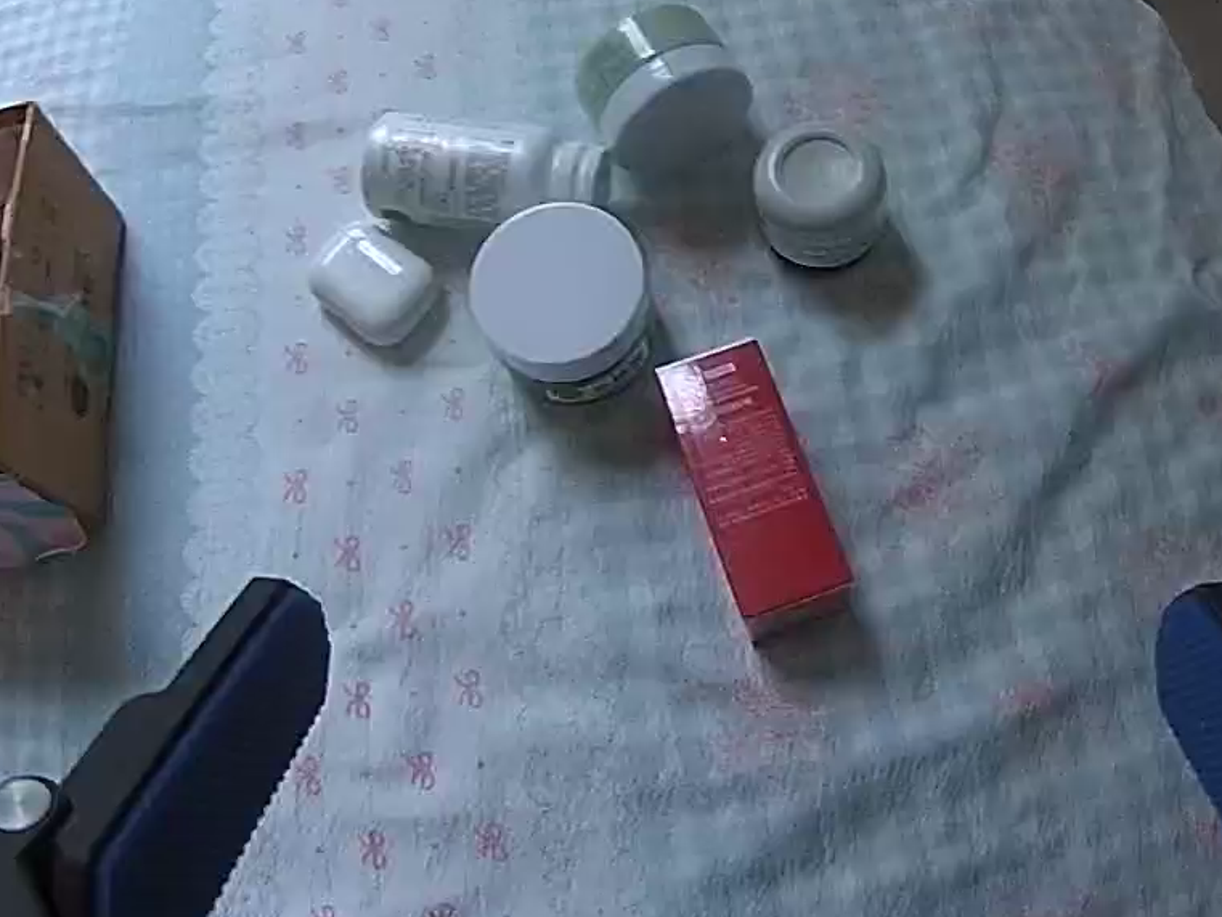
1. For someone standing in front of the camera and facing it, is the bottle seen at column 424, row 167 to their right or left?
right
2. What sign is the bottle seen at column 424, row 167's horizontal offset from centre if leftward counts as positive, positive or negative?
positive
